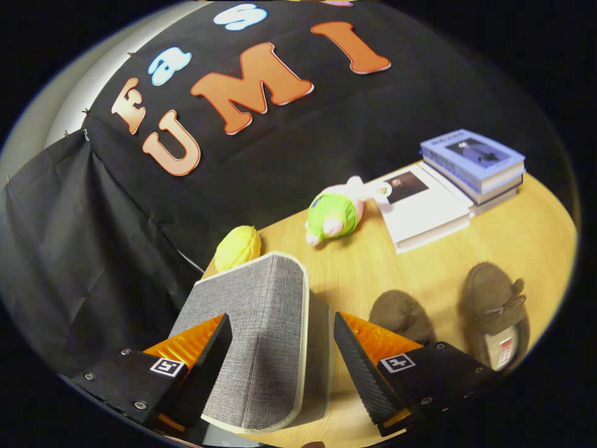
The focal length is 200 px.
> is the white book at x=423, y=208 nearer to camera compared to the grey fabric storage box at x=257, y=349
No.
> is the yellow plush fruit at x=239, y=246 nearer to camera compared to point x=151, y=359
No.
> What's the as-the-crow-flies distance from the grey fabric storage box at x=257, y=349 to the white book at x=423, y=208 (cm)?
It's about 39.0 cm.
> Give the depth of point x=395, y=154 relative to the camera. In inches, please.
It's about 24.5 in away.
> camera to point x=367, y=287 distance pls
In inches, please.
12.9 in.
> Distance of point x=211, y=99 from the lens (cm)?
About 57.1 cm from the camera.
